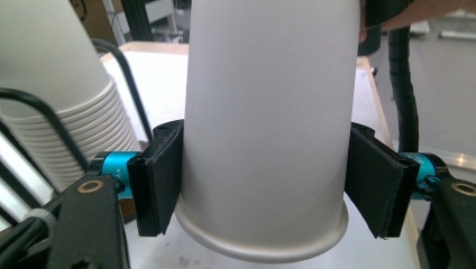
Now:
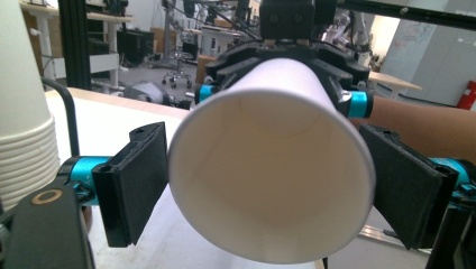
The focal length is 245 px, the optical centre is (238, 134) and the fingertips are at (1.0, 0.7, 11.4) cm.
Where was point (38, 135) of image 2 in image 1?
[104, 99]
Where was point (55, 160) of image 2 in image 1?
[125, 120]
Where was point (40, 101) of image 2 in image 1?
[98, 66]
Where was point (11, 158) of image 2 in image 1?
[87, 125]
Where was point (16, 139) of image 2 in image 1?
[86, 107]
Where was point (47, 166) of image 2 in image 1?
[119, 127]
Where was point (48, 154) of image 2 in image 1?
[117, 115]
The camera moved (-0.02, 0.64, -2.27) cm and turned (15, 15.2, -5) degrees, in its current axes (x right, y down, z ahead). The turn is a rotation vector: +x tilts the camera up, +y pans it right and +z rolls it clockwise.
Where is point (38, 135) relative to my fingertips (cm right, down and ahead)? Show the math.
Same point in image 1: (104, 99)
Lens distortion: small
Corrected for the turn = (104, 99) rotated by (-15, -15.2, 5) degrees = (6, 146)
Shift in x = 6 − 38 = -32 px
Pixels from centre = 6 − 238 = -232 px
Depth = (focal length × move right − pixels from centre × move ahead) / shift = (245 × (-0.02) − (-232) × (-2.27)) / (-32) = (-4.9 − 526.64) / (-32) = -531.54 / (-32) = 16.6 cm
Right of the camera ≈ -13.7 cm
Down from the camera ≈ 0.0 cm
Offset = (right, down, depth) − fingertips = (-13.7, 0.0, 16.6) − (1.0, 0.7, 11.4) = (-14.7, -0.7, 5.2) cm
Between the fingers? no
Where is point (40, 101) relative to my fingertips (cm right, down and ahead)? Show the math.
Same point in image 1: (98, 66)
Lens distortion: small
Corrected for the turn = (98, 66) rotated by (-15, -15.2, 5) degrees = (10, 108)
Shift in x = 10 − 40 = -30 px
Pixels from centre = 10 − 238 = -228 px
Depth = (focal length × move right − pixels from centre × move ahead) / shift = (245 × (-0.02) − (-228) × (-2.27)) / (-30) = (-4.9 − 517.56) / (-30) = -522.46 / (-30) = 17.4 cm
Right of the camera = (x − centre x) × depth / focal length = (40 − 238) × 17.4 / 245 = -14.1 cm
Down from the camera = (y − centre y) × depth / focal length = (101 − 134) × 17.4 / 245 = -2.3 cm
Offset = (right, down, depth) − fingertips = (-14.1, -2.3, 17.4) − (1.0, 0.7, 11.4) = (-15.1, -3.0, 6.0) cm
Between the fingers? no
